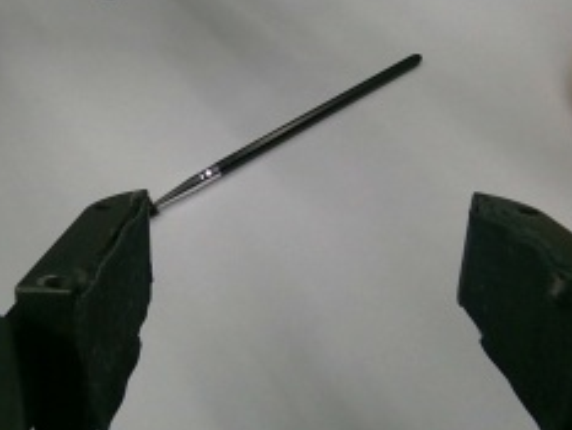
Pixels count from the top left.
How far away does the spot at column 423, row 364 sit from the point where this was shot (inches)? 6.9 inches
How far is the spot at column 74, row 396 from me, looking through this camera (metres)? 0.069 metres
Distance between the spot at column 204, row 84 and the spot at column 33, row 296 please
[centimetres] 20.5 centimetres
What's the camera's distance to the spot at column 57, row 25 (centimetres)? 29.5 centimetres
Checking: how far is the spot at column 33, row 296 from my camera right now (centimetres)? 6.6 centimetres
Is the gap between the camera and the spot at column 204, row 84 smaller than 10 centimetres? no
